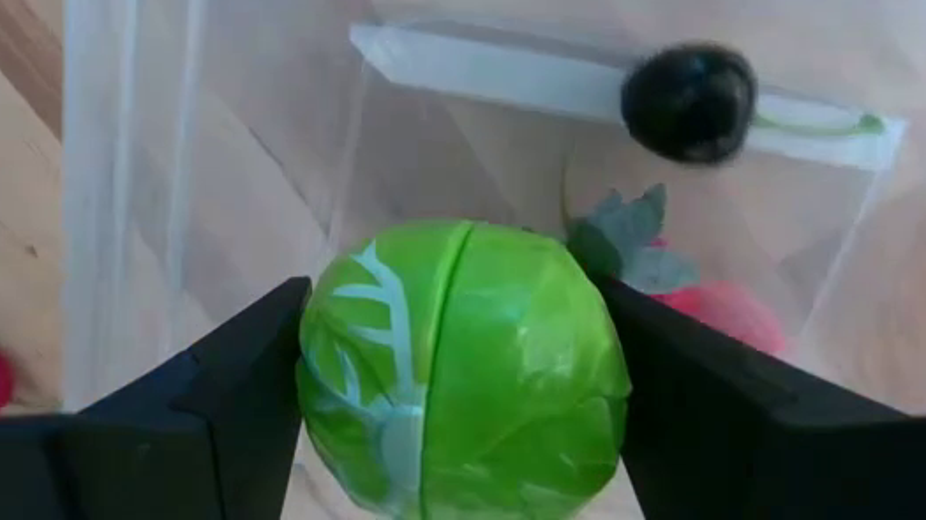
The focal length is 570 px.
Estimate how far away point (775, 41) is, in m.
0.125
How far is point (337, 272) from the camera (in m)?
0.083
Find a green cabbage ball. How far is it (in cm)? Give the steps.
Location: (463, 376)
Opposite edges: (297, 372), (625, 367)
Apparent span = √((625 − 297)² + (372 − 367)²) = 328 px
True span ≈ 4.6 cm
Depth = focal length × true span ÷ apparent span = 570 × 4.6 ÷ 328 = 8.0 cm
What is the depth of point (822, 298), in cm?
14.0
